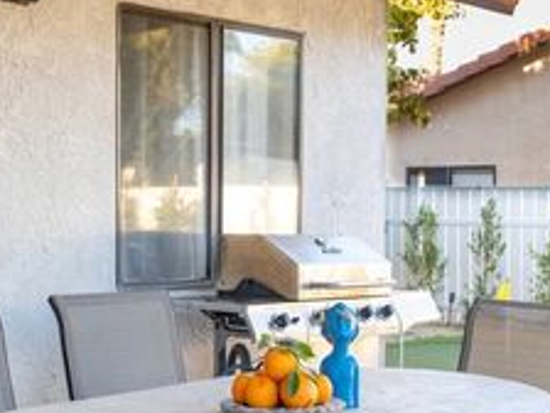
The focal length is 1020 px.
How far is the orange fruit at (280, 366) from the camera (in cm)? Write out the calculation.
Edges: (290, 349), (268, 377)
True span ~ 10.3 cm
Apparent span = sqrt((290 - 268)**2 + (377 - 349)**2) = 36 px
Depth = focal length * true span / apparent span = 1020 * 10.3 / 36 = 291.8 cm
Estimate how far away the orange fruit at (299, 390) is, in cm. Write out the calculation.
Edges: (279, 392), (318, 392)
True span ~ 11.4 cm
Apparent span = 318 - 279 = 39 px
Depth = focal length * true span / apparent span = 1020 * 11.4 / 39 = 298.2 cm
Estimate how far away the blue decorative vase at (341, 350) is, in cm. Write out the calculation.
Edges: (343, 302), (346, 408)
True span ~ 33.2 cm
Apparent span = sqrt((346 - 343)**2 + (408 - 302)**2) = 106 px
Depth = focal length * true span / apparent span = 1020 * 33.2 / 106 = 319.5 cm
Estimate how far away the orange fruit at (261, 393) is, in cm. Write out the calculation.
Edges: (261, 374), (261, 409)
True span ~ 10.1 cm
Apparent span = 409 - 374 = 35 px
Depth = focal length * true span / apparent span = 1020 * 10.1 / 35 = 294.3 cm
